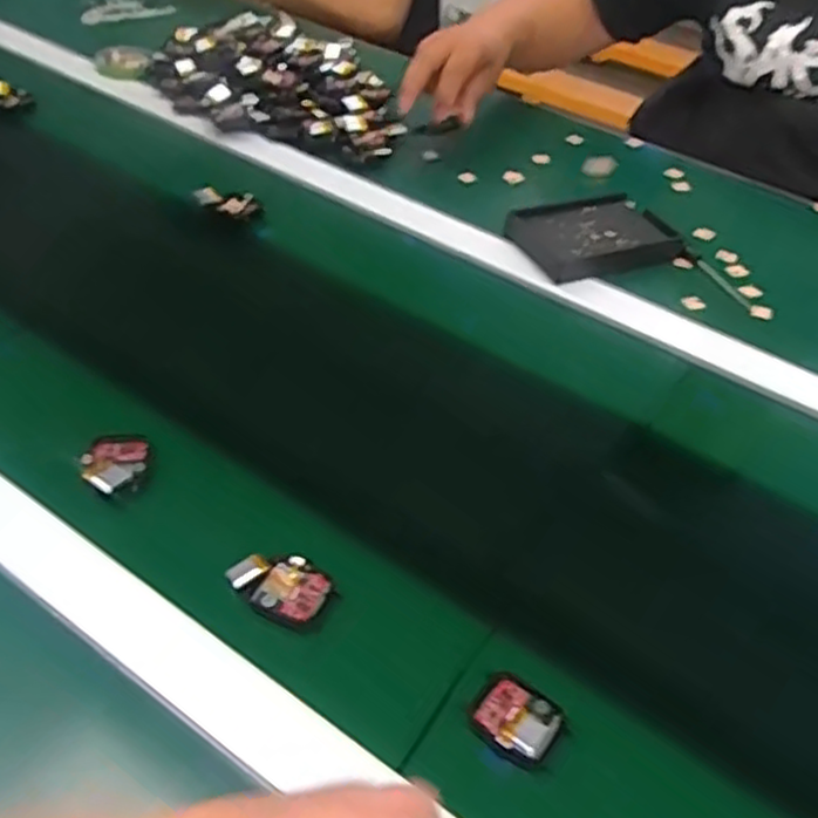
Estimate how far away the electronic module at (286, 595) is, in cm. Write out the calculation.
Edges: (228, 583), (333, 583)
Actual span ≈ 5.9 cm
Apparent span = 333 - 228 = 105 px
Focal length ≈ 840 px
Distance = focal length · actual span / apparent span = 840 · 5.9 / 105 = 47.2 cm
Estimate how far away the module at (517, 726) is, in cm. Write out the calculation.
Edges: (478, 694), (553, 745)
Actual span ≈ 4.5 cm
Apparent span = √((553 - 478)² + (745 - 694)²) = 91 px
Distance = focal length · actual span / apparent span = 840 · 4.5 / 91 = 41.5 cm
